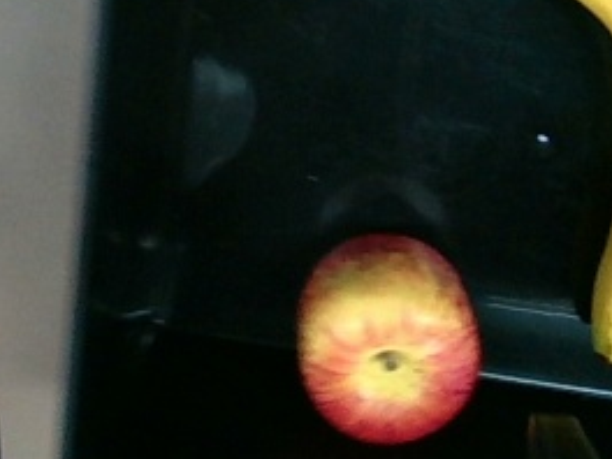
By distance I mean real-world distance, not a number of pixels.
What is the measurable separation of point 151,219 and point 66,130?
5.3 cm

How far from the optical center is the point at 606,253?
1.183ft

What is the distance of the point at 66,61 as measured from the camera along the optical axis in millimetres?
363

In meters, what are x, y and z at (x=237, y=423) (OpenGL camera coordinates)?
(-0.027, -0.074, -0.362)

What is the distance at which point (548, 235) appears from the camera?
1.239 ft

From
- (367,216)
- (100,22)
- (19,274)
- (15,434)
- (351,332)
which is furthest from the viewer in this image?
(15,434)

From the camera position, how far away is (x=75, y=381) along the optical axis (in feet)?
1.00

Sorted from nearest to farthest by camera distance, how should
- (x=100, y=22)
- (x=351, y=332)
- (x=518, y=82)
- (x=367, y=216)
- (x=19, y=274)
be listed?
1. (x=100, y=22)
2. (x=351, y=332)
3. (x=518, y=82)
4. (x=367, y=216)
5. (x=19, y=274)

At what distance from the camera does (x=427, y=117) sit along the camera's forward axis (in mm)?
360

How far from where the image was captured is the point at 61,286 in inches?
15.97

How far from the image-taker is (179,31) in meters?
0.35

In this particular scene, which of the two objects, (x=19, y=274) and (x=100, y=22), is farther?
(x=19, y=274)

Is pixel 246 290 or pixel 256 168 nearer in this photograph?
pixel 256 168

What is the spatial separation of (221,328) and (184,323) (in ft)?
0.06

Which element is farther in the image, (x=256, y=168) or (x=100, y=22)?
(x=256, y=168)

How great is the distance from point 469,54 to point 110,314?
0.17 m

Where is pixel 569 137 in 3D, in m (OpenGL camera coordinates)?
(0.106, 0.037, -0.360)

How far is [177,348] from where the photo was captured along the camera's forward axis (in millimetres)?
397

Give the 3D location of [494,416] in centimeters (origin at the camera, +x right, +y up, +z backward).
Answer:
(8.0, -7.8, -38.9)

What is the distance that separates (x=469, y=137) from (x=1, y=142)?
7.71 inches

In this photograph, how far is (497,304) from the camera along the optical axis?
393 mm

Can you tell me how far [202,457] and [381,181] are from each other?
12.8 centimetres

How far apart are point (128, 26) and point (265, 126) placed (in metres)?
0.10
